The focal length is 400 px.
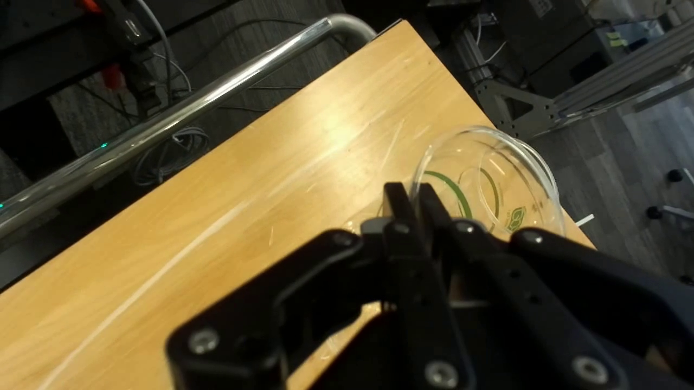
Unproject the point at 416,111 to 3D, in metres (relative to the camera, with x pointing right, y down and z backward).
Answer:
(0.081, -0.101, -0.472)

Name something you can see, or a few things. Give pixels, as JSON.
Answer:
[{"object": "see-through shapes", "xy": [351, 220]}]

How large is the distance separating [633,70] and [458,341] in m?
1.644

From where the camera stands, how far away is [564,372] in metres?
0.068

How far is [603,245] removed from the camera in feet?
6.863

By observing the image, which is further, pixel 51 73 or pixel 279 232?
pixel 51 73

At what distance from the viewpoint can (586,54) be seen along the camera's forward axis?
1557 mm

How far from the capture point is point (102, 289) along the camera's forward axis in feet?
0.968

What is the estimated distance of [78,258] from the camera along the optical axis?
0.295m

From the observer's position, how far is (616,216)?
2209 mm

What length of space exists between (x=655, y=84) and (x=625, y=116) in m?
0.999

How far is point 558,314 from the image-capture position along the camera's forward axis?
0.081m

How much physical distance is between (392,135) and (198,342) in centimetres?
38.8

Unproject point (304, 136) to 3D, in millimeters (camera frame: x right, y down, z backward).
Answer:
(-44, -61, -402)

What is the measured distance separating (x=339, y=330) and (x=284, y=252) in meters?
0.245

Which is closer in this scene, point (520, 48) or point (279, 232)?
point (279, 232)

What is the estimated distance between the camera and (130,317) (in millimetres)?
297

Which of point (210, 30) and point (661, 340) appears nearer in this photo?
point (661, 340)
